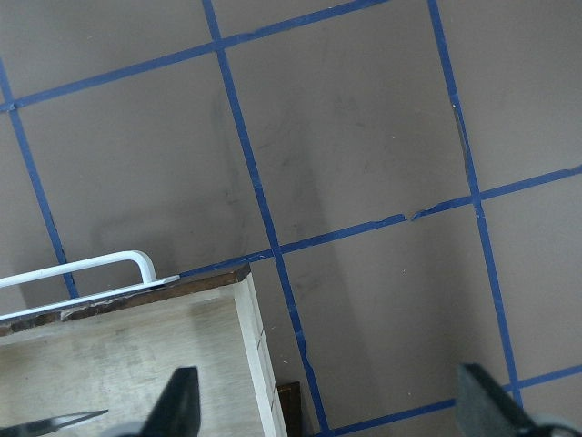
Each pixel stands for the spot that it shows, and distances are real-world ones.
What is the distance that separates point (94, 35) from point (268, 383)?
40.7 centimetres

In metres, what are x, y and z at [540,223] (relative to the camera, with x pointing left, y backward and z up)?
(-0.283, -0.486, -0.009)

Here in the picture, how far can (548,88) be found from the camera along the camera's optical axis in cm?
46.8

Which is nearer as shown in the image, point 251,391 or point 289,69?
point 251,391

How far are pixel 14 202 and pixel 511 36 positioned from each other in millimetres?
590

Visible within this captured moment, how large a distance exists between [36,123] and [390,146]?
39.8 centimetres

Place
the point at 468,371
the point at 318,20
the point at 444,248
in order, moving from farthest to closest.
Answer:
the point at 444,248
the point at 318,20
the point at 468,371

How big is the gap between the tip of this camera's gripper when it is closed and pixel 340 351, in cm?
36.1

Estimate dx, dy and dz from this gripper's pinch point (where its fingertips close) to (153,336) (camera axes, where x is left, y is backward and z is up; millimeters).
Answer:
(141, -222, -49)

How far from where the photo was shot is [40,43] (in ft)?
1.51

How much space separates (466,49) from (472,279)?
0.26 m

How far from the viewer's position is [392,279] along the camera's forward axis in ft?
1.62

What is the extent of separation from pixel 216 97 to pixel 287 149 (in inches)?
3.83

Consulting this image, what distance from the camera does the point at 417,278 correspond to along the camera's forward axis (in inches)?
19.41

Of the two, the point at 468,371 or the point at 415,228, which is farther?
the point at 415,228

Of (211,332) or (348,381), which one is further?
(348,381)

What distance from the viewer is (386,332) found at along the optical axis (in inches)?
19.71

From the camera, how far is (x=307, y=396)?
0.51 m

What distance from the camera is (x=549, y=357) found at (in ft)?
1.66

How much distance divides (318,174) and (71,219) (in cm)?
28.9

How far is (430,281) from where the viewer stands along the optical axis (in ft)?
1.62

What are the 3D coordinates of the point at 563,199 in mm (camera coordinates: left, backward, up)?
(-308, -483, 18)

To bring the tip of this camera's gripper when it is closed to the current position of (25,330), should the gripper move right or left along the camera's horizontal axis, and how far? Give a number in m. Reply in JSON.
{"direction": "left", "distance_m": 0.224}

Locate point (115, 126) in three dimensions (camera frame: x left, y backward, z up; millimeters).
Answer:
(203, -470, 101)

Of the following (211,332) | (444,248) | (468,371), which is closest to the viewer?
(468,371)

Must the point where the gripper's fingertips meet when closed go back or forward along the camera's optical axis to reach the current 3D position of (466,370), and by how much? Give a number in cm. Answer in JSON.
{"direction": "back", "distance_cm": 2.3}

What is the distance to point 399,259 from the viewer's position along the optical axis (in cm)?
49.0
